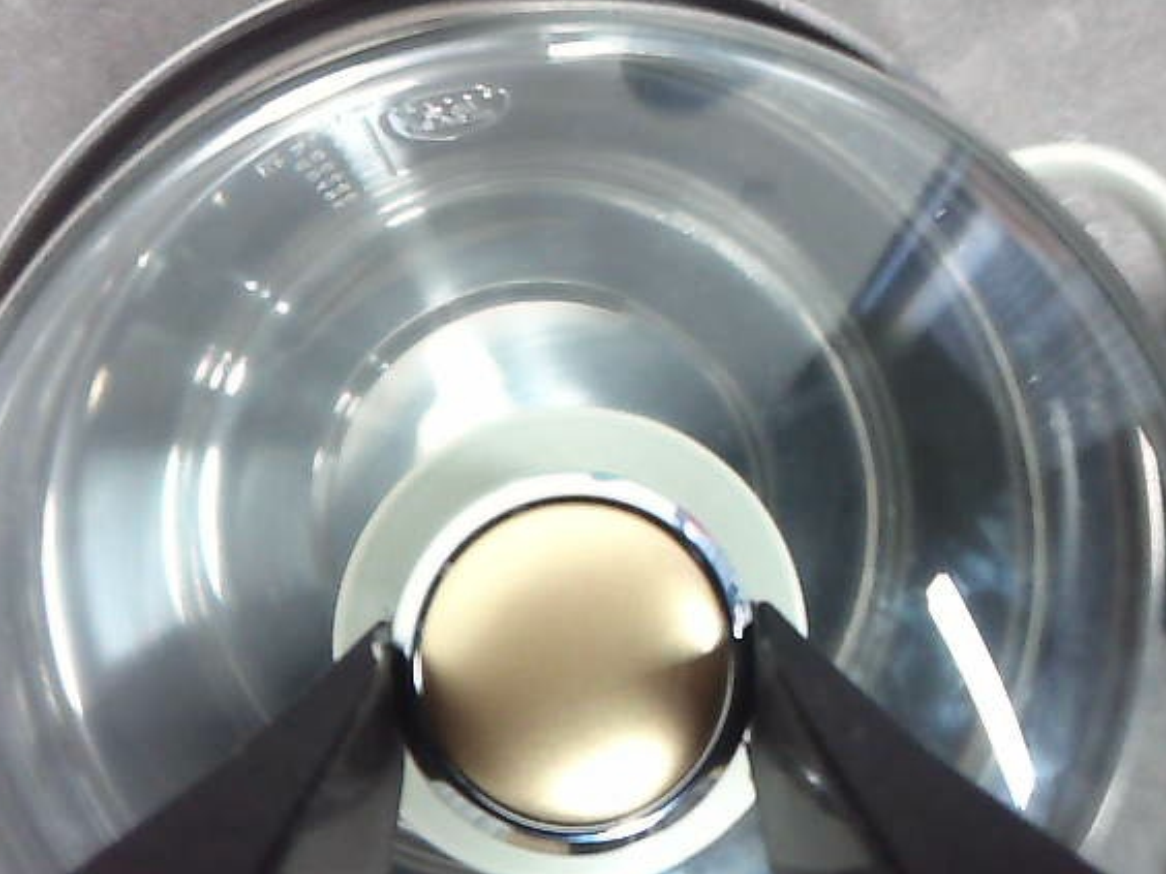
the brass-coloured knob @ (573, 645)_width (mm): 38
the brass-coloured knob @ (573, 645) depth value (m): 0.117
